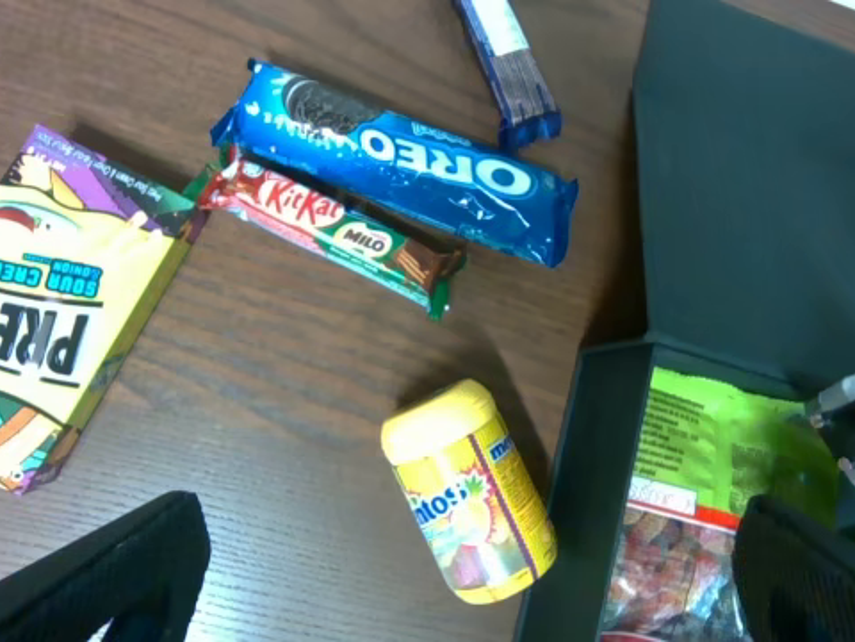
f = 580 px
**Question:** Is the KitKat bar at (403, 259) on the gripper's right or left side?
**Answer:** left

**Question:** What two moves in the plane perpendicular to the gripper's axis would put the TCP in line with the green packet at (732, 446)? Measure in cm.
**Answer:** 14.7 right, 12.9 down

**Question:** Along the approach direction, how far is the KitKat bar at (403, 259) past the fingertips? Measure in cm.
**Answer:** 20.6

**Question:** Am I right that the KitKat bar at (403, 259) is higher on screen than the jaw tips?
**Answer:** yes

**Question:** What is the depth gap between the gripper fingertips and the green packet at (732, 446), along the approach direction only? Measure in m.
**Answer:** 0.184

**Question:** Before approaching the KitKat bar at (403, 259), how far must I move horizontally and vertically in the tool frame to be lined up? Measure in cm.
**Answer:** 3.2 left, 2.9 down

